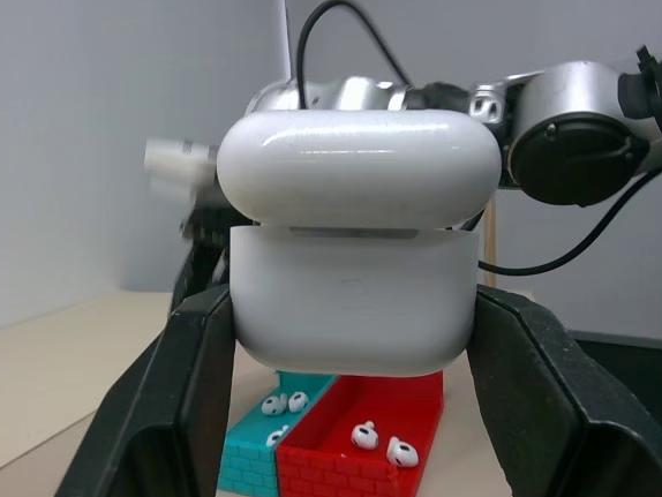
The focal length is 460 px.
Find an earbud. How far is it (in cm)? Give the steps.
Pixel: (400, 453)
Endpoints: (387, 448), (417, 460)
Apparent size = sqrt((417 - 387)^2 + (460 - 448)^2) = 32 px
Real size: about 1.8 cm
Distance = focal length * real size / apparent size = 460 * 1.8 / 32 = 25.9 cm
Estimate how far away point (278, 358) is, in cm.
9.4
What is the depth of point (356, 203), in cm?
7.9
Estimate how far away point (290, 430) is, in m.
0.27
